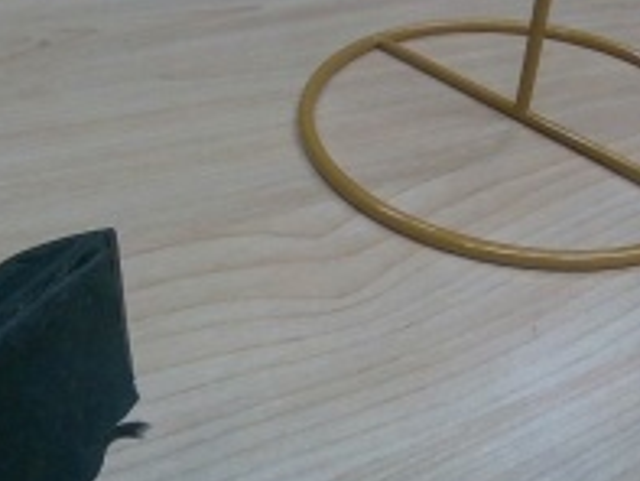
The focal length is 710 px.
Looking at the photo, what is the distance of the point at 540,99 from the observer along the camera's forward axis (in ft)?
0.869

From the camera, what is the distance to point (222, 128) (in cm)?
25.2

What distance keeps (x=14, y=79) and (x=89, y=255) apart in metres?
0.221

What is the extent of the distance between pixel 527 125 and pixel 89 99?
0.160 meters

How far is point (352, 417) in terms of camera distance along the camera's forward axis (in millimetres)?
159

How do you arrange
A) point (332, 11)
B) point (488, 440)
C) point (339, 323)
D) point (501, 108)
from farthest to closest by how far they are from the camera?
point (332, 11) → point (501, 108) → point (339, 323) → point (488, 440)

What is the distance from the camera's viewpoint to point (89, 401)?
3.27 inches

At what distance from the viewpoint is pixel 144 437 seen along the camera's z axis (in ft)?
0.517

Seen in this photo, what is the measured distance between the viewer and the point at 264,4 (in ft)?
1.092

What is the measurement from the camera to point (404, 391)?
0.538 ft

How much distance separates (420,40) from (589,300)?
0.160 metres

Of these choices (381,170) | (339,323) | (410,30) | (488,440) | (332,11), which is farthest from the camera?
(332,11)

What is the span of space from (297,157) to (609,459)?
136 millimetres

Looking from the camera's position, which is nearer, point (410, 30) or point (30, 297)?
point (30, 297)

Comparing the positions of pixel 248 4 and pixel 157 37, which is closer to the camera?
pixel 157 37

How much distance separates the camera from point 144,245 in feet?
0.675

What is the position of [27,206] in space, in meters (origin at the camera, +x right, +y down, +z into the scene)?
(-0.086, -0.010, 0.219)

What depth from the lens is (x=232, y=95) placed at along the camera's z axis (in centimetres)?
26.9

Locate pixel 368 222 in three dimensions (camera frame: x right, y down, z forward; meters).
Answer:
(0.015, -0.005, 0.211)

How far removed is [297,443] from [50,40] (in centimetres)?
22.3

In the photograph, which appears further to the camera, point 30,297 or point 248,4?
point 248,4

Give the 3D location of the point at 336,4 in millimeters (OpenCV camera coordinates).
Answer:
(8, -111, 334)

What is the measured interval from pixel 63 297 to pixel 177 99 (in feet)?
0.655
